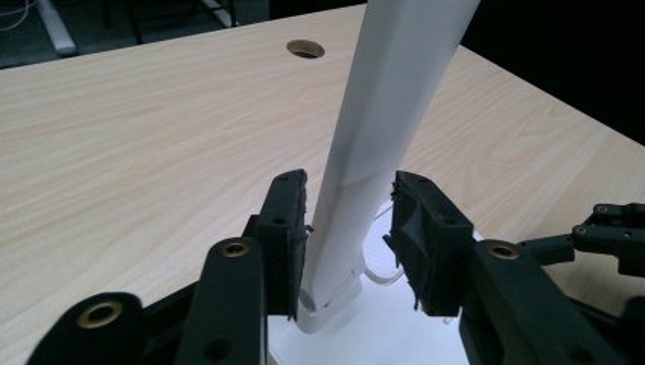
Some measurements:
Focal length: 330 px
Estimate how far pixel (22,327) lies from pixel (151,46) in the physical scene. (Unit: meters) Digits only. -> 0.302
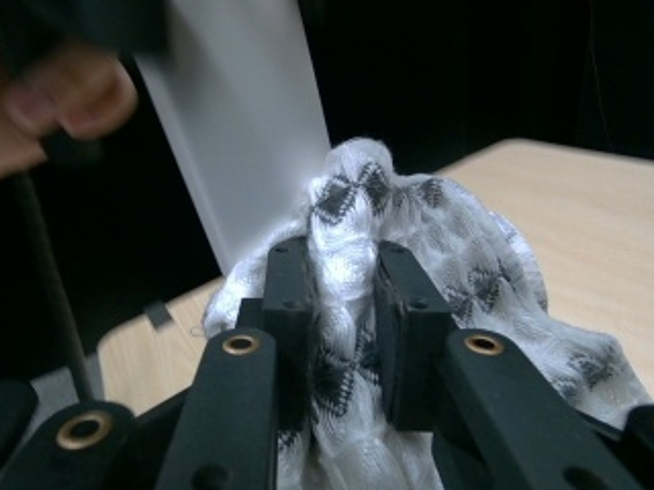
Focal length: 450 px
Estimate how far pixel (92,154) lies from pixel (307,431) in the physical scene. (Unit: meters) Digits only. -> 0.147
